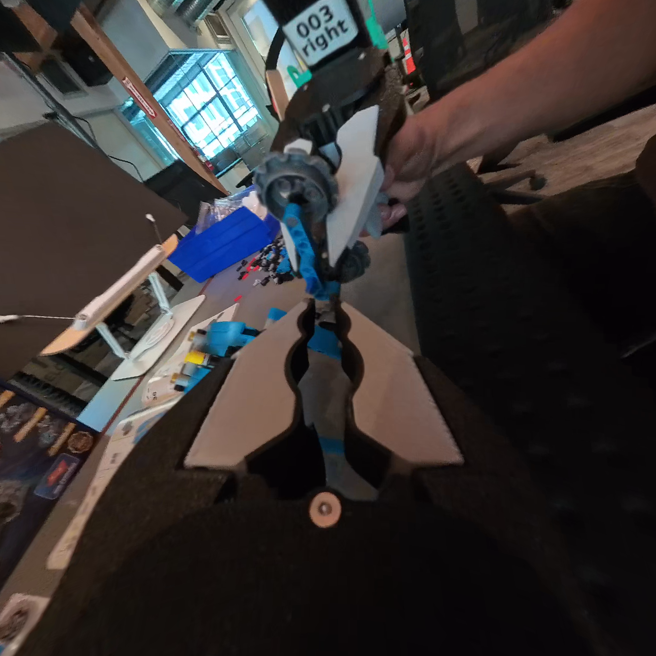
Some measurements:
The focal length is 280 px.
[request] Can you tell how far the blue bin at (219,247) is from the camera? In m, please.
[reply] 0.68 m
[request] please estimate depth for the surface at (182,440)
In m, please.
[reply] 0.07 m
[request] Say the depth of the small blue beam assembly at (302,244). In m, please.
[reply] 0.14 m
[request] What's the length of the vector from the surface at (30,342) to the blue bin at (219,247)? In m, please.
[reply] 0.39 m
[request] What distance separates the surface at (30,342) from the camera? In m, please.
[reply] 0.41 m
[request] I'm trying to tell which is farther from the camera, the surface at (247,368) or the surface at (366,100).
[reply] The surface at (366,100)
[request] Which one is farther, camera-wise: the surface at (471,26) or the surface at (2,598)?
[reply] The surface at (471,26)
